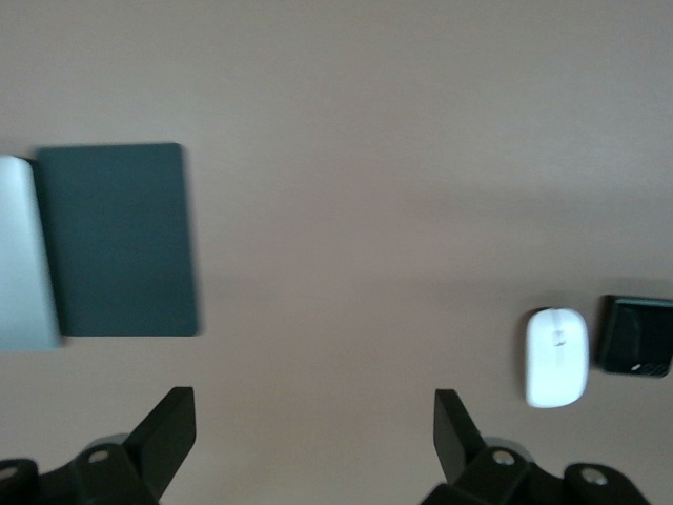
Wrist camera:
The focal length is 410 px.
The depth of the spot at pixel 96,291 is 445 millimeters.
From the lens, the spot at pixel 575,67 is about 385 millimeters away.
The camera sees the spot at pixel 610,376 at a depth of 449 millimeters.
